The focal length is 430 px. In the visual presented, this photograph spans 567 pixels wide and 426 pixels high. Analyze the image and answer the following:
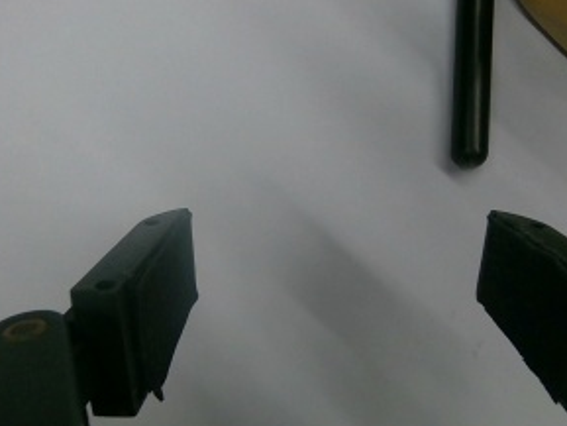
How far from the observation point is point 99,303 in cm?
6.6

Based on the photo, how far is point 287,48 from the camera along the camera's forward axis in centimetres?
15.2

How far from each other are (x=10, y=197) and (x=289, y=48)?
0.369 feet

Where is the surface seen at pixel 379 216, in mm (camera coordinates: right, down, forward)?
(34, 1, 147)

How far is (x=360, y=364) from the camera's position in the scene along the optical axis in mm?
146

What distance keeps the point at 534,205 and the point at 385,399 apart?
8.5cm

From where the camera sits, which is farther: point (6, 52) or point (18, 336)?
point (6, 52)

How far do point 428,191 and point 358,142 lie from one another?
30 millimetres

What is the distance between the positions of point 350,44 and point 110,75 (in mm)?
86

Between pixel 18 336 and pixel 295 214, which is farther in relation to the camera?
pixel 295 214

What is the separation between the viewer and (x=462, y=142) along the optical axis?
13.7 cm

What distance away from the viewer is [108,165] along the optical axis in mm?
154

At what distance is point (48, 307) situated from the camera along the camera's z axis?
153 mm

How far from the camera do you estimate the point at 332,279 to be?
0.484 feet

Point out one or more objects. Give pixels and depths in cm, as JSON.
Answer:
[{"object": "brush handle", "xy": [471, 73], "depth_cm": 13.6}]

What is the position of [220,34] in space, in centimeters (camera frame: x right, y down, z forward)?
(-2.2, -6.3, 15.3)

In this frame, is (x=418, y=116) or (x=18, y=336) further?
(x=418, y=116)

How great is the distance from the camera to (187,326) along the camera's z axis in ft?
0.491
